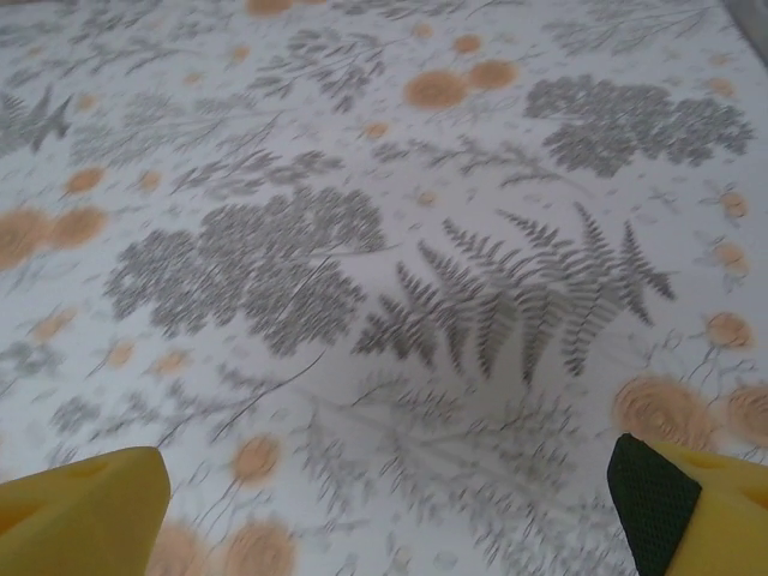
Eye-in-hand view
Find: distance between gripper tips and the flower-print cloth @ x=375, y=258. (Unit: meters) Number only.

0.165

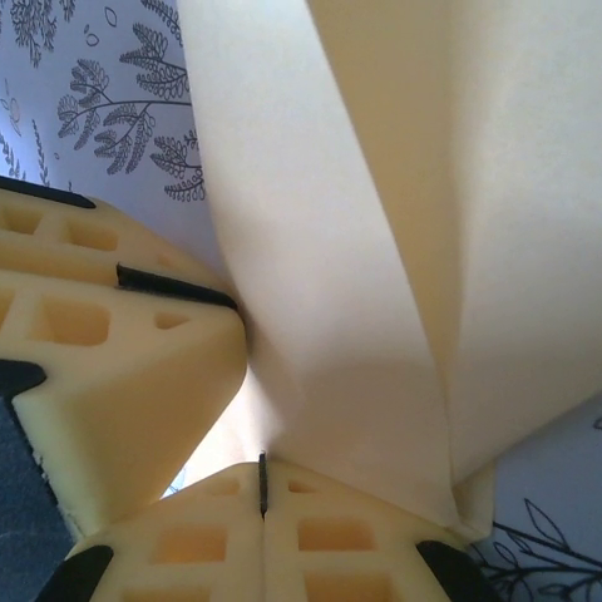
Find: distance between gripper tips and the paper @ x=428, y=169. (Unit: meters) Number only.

0.066

